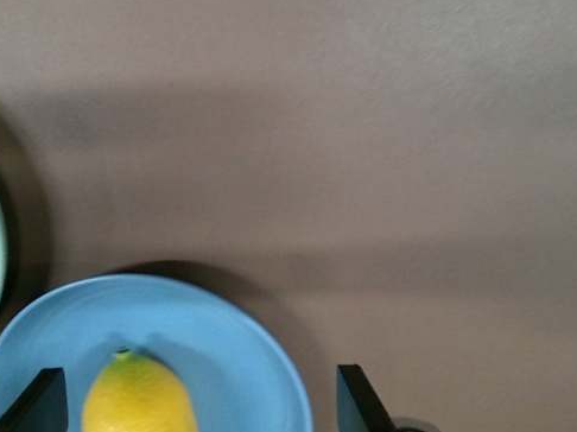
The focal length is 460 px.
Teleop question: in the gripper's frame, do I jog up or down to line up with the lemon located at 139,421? down
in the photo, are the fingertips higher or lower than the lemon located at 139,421 higher
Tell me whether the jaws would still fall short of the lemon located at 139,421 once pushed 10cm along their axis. no
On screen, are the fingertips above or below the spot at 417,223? below
